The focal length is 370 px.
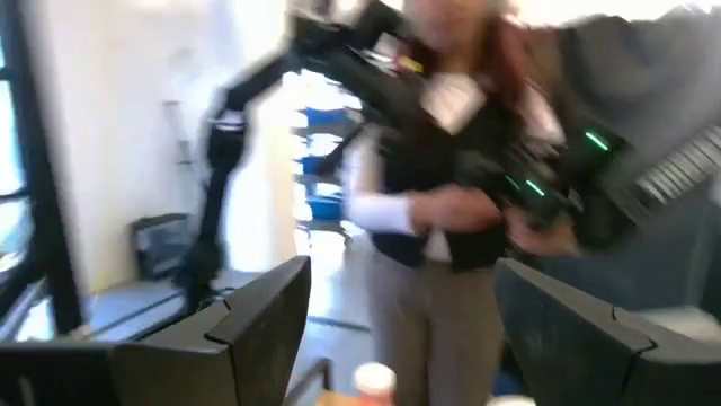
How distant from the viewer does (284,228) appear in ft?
8.523

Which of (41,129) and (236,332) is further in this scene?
(41,129)

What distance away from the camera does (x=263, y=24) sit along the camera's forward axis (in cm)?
237.8

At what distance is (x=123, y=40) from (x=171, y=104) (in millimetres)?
421

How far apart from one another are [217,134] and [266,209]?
1.956 metres

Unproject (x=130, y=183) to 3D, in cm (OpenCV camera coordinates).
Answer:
(-145.9, -15.6, 225.7)

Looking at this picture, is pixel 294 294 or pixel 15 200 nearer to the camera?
pixel 294 294

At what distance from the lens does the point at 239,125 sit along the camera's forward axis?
592 millimetres

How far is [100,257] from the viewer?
2.208 m

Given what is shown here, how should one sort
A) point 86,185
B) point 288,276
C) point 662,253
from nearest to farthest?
1. point 288,276
2. point 662,253
3. point 86,185

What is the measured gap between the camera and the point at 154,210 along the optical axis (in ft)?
7.873

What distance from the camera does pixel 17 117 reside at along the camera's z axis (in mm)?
475

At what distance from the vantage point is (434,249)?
0.611 metres

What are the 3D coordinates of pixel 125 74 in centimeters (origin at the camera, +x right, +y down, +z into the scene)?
(-140.2, -78.3, 212.2)

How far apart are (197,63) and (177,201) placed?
0.922 m

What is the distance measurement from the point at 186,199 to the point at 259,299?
2.740m

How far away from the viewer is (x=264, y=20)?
2.374 meters
